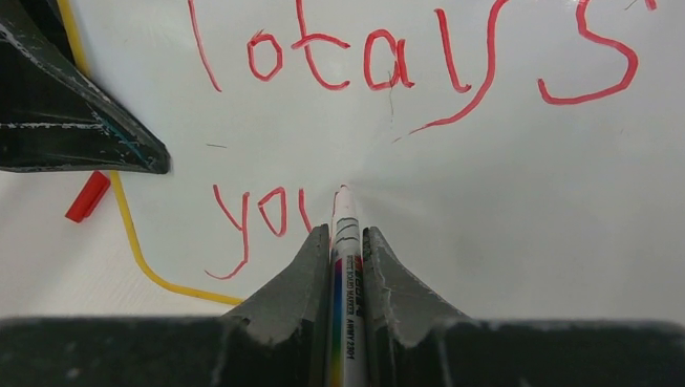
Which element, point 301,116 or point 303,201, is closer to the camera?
point 301,116

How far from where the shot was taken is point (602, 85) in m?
0.17

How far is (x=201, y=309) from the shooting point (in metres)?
0.30

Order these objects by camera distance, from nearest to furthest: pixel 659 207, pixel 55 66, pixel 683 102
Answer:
pixel 683 102 < pixel 659 207 < pixel 55 66

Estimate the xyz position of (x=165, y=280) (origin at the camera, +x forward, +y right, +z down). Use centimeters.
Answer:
(29.4, -11.4, 5.6)

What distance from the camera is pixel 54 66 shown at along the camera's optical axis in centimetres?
20.7

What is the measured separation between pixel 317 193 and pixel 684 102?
0.15 metres

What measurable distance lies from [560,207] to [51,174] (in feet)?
1.23

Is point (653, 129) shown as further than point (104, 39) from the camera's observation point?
No

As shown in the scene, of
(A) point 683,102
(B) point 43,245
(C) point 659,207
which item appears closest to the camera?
(A) point 683,102

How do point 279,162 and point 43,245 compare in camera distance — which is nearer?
point 279,162

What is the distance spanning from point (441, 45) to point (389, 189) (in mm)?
70

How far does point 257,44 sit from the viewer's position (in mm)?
195

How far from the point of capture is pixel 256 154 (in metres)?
0.23

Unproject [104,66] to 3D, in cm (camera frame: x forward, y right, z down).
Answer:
(22.5, -11.8, -6.3)

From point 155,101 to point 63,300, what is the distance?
18.7 cm

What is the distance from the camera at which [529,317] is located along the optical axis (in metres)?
0.23

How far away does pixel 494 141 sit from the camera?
0.19 meters

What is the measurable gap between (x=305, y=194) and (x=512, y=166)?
0.324ft

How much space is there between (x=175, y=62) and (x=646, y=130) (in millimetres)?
202

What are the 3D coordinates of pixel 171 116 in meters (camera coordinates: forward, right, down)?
(0.228, -0.086, -0.039)

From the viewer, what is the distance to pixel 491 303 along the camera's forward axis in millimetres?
229

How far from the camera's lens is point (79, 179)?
364mm
